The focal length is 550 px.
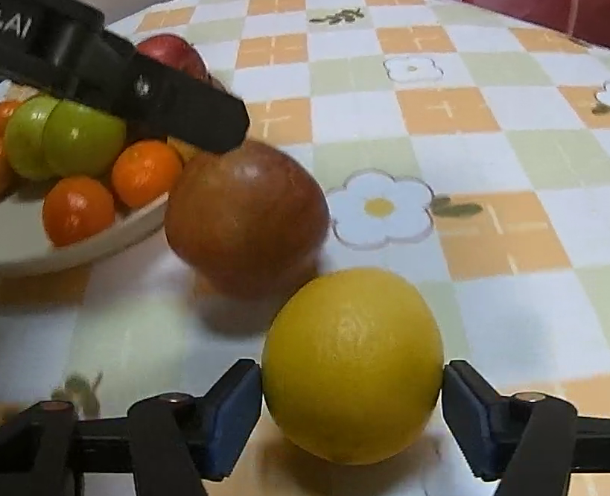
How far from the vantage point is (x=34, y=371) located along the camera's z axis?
0.214 m

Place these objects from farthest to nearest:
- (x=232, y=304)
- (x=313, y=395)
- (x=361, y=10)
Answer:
(x=361, y=10), (x=232, y=304), (x=313, y=395)

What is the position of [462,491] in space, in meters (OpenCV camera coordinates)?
(0.049, 0.078, 0.160)

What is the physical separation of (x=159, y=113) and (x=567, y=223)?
0.620 ft

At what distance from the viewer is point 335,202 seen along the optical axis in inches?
10.53

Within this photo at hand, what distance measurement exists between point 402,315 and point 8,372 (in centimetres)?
18.0

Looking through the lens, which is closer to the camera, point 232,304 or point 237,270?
point 237,270

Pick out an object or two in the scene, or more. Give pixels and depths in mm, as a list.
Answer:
- yellow citrus fruit [353, 364]: 123 mm
- russet red apple [244, 214]: 195 mm
- beige fruit bowl [3, 237]: 277 mm

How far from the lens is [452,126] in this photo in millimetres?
305

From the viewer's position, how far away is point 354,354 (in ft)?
0.405

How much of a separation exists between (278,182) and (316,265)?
0.173 ft

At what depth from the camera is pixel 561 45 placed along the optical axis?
37.6 cm

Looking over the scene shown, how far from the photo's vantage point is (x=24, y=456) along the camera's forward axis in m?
0.077

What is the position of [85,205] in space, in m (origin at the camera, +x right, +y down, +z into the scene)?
(-0.101, -0.019, 0.241)

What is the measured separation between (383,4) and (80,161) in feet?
1.046

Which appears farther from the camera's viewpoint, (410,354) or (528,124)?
(528,124)

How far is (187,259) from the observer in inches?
8.17

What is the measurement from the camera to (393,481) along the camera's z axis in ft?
0.547
